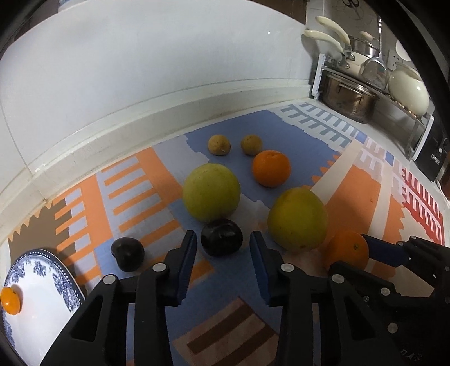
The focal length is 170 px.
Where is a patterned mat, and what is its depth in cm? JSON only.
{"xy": [135, 197], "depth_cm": 16.4}
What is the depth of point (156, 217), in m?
0.149
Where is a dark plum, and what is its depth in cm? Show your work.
Position in the image: (221, 237)
Edges: (202, 246), (240, 229)
Size in pixels = sqrt((240 - 202)^2 + (246 - 229)^2) = 42 px
Real size ≈ 2.9 cm
Depth = focal length * real size / size in pixels = 170 * 2.9 / 42 = 11.7 cm
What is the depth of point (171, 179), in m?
0.183
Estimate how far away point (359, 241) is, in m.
0.097
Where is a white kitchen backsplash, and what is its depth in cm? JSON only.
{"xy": [146, 65], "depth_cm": 17.1}
